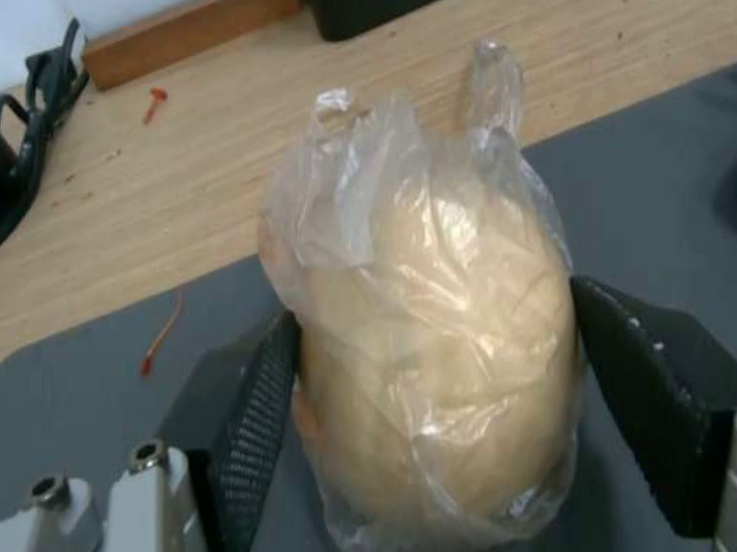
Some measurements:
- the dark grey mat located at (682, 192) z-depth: 14.5 cm
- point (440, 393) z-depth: 10.8 cm
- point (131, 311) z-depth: 18.9 cm
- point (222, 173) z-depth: 23.1 cm
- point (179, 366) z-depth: 16.4 cm
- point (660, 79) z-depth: 18.2 cm
